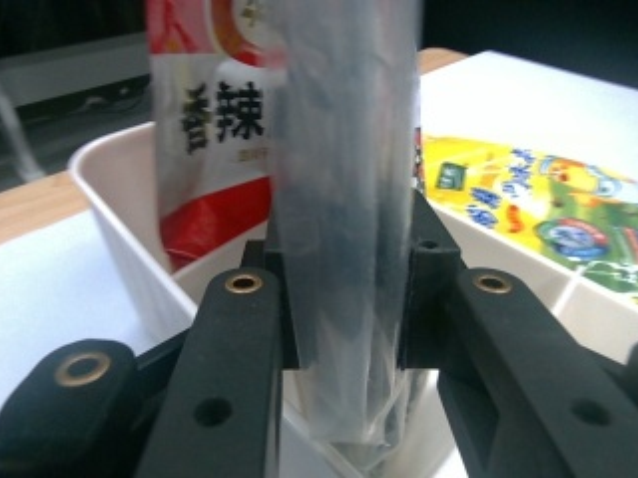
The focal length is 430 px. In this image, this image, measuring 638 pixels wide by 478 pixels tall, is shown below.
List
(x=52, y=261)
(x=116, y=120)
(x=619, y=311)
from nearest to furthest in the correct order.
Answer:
(x=619, y=311), (x=52, y=261), (x=116, y=120)

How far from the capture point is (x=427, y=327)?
0.290 feet

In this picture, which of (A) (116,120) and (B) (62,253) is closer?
(B) (62,253)

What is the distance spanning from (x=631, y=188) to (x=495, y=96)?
225mm

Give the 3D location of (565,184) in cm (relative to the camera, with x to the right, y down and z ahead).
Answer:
(17.7, -4.0, 31.1)

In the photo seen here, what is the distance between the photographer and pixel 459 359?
0.258ft

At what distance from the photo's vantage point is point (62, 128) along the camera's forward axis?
67.99 inches

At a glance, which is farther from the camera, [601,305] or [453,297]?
[601,305]

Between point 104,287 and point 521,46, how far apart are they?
68.8 cm

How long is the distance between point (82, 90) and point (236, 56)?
5.054ft

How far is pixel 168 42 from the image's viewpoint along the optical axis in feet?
0.455

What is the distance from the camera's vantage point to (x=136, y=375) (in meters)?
0.063

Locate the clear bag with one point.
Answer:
[343, 200]

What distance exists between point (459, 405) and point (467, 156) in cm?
29.0

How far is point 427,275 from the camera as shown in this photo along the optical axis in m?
0.085

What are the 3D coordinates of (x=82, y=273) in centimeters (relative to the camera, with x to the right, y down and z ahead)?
(-13.8, 2.0, 25.0)

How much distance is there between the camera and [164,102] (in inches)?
5.78

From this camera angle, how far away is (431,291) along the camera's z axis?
3.38 inches

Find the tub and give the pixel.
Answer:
[118,214]
